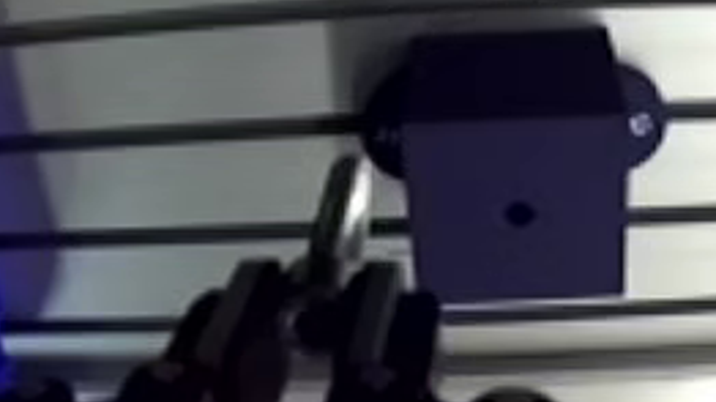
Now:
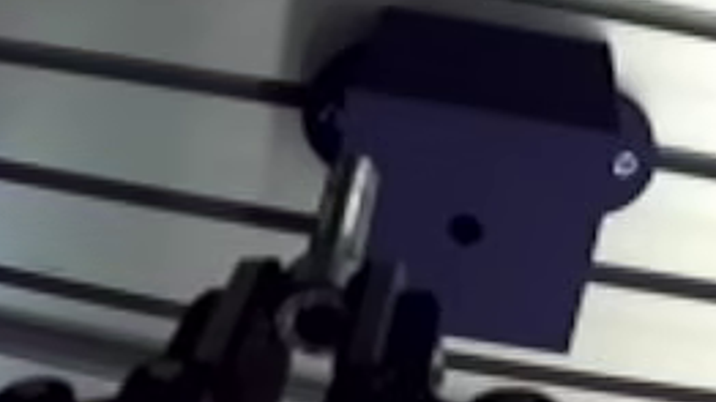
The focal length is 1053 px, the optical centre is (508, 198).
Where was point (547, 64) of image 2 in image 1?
[555, 55]
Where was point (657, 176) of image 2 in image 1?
[670, 127]
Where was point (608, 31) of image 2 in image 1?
[602, 16]
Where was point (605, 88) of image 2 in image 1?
[607, 65]
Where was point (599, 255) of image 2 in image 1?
[634, 204]
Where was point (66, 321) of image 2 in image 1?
hidden
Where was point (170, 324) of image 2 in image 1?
hidden
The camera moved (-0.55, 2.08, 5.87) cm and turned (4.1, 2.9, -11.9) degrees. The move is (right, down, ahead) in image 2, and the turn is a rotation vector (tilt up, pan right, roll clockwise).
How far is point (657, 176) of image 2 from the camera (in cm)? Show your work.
Same point in image 1: (670, 127)
Lens distortion: small
With the camera's turn undone = (670, 127) rotated by (-4.1, -2.9, 11.9) degrees = (619, 231)
Disparity in y = 231 − 176 = 55 px
Pixels from centre = 231 − 198 = 33 px
Depth = (focal length × move down − pixels from centre × move ahead) / disparity = (1053 × 2.08 − 33 × 5.87) / 55 = (2190.24 − 193.71) / 55 = 1996.53 / 55 = 36.3 cm
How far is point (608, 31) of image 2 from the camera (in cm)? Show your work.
Same point in image 1: (602, 16)
Lens distortion: small
With the camera's turn undone = (602, 16) rotated by (-4.1, -2.9, 11.9) degrees = (575, 110)
Disparity in y = 110 − 31 = 79 px
Pixels from centre = 110 − 198 = -88 px
Depth = (focal length × move down − pixels from centre × move ahead) / disparity = (1053 × 2.08 − (-88) × 5.87) / 79 = (2190.24 − (-516.56)) / 79 = 2706.8 / 79 = 34.3 cm
